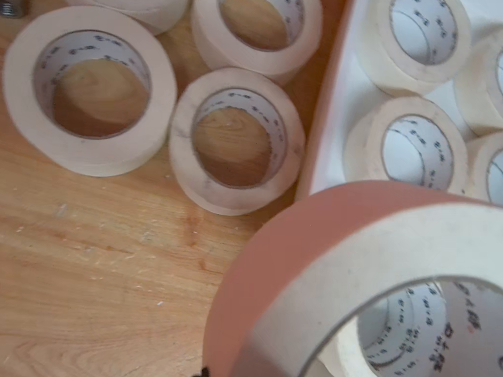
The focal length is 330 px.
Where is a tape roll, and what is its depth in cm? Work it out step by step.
Position in the image: (71, 35)
Edge pixels: (66, 168), (108, 9)
Apparent size = √((108 - 66)² + (168 - 9)²) = 164 px
Real size ≈ 11.9 cm
Depth = focal length × real size / apparent size = 330 × 11.9 / 164 = 23.9 cm
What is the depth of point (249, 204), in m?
0.263
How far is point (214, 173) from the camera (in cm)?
29.4
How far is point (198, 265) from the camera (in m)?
0.280
